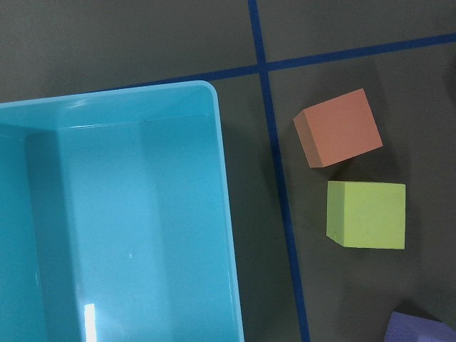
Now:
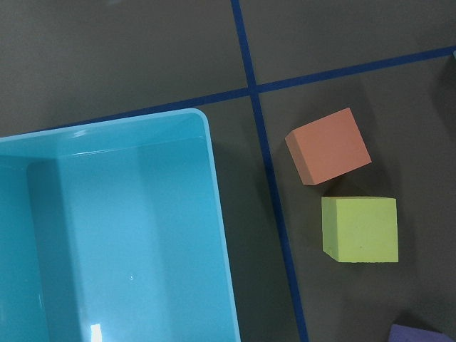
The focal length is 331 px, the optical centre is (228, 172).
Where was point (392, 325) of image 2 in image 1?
[393, 313]
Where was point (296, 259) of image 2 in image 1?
[298, 243]
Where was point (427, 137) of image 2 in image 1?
[439, 123]
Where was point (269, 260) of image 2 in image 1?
[272, 243]
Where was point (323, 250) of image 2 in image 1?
[327, 234]
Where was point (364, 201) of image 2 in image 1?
[373, 185]
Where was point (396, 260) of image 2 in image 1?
[402, 247]
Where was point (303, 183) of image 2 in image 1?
[310, 166]
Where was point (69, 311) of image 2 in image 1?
[66, 287]
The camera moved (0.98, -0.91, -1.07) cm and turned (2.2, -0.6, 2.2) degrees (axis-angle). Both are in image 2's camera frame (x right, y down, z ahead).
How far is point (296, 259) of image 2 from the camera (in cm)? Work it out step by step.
In image 1: (298, 243)
Lens distortion: small
Without the rotation = (298, 243) rotated by (-2.2, 0.6, -2.2) degrees = (305, 254)
Disparity in x = 305 - 296 = 9 px, too small to triangulate
Estimated depth: about 39.4 cm
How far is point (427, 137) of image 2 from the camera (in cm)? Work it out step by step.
In image 1: (439, 123)
Lens distortion: small
Without the rotation = (439, 123) rotated by (-2.2, 0.6, -2.2) degrees = (441, 128)
Disparity in x = 441 - 427 = 14 px
Pixels from centre = 441 - 228 = 213 px
Depth = (focal length * move right - pixels from centre * move ahead) / disparity = (331 * 0.98 - 213 * (-1.07)) / 14 = (324.38 - (-227.91)) / 14 = 552.29 / 14 = 39.4 cm
